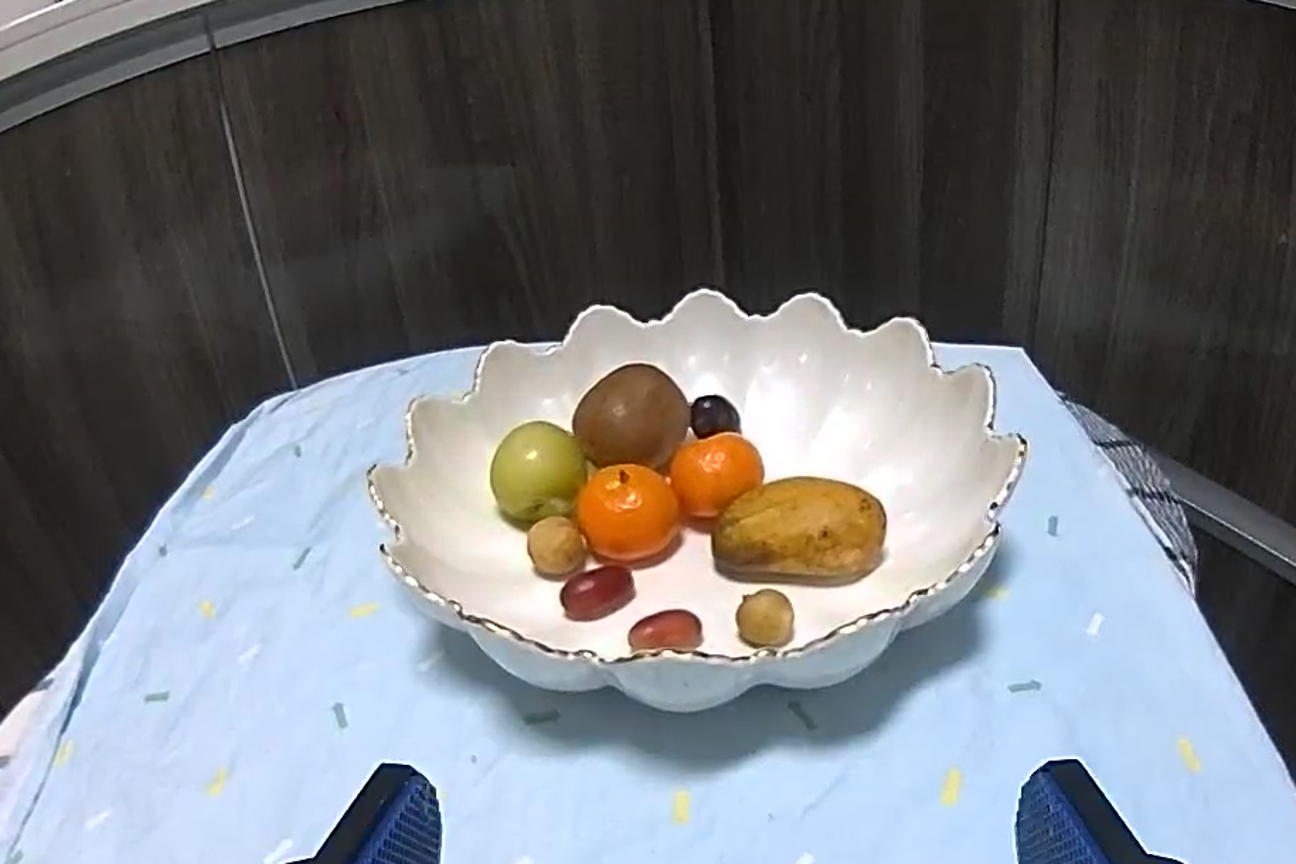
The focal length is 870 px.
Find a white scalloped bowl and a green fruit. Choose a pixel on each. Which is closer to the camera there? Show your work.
White scalloped bowl: at (827, 398), depth ≈ 45.8 cm
Green fruit: at (537, 475), depth ≈ 39.9 cm
Compare the depths: 39.9 < 45.8
Closer: green fruit
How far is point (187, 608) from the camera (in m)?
0.387
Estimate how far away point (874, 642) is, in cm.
28.4
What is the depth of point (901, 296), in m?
0.678
